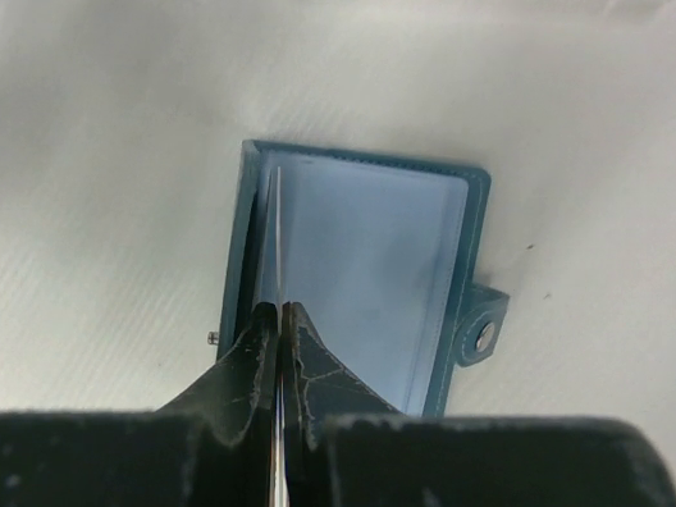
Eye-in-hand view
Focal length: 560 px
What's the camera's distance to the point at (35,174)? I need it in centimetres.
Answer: 18.1
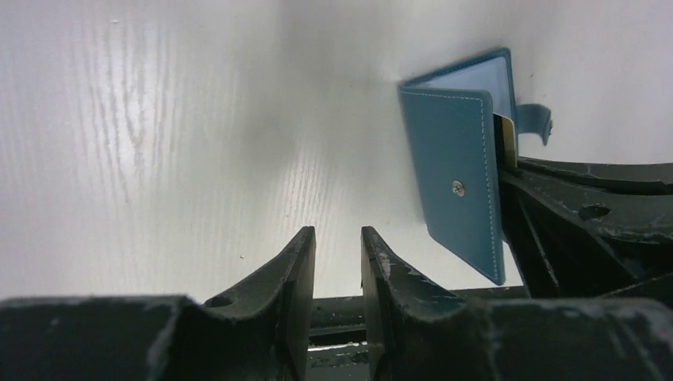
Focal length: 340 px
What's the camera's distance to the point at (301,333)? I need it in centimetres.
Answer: 9.9
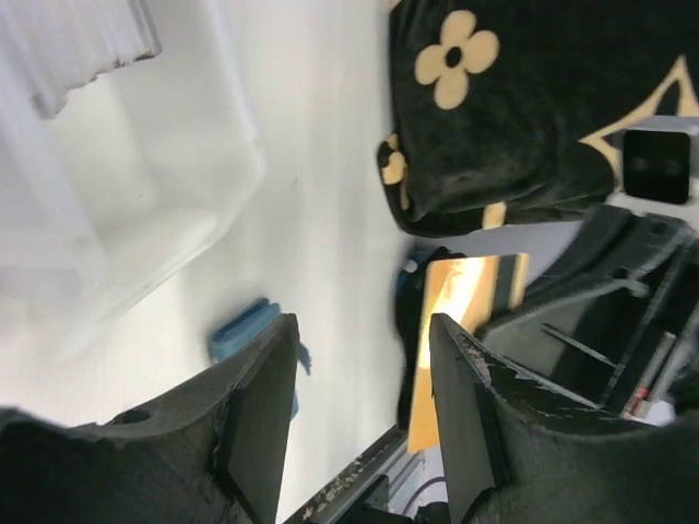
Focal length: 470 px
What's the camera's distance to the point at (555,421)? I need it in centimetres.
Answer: 6.5
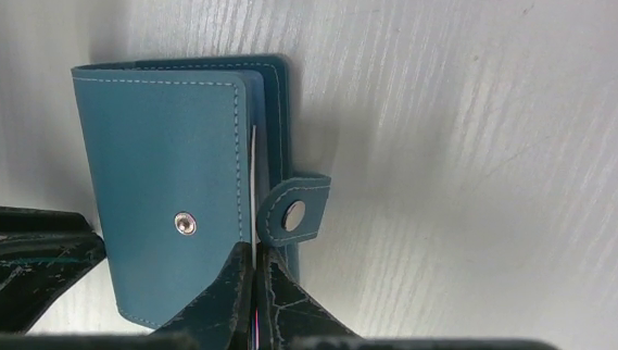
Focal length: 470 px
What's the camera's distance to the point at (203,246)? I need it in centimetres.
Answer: 16.2
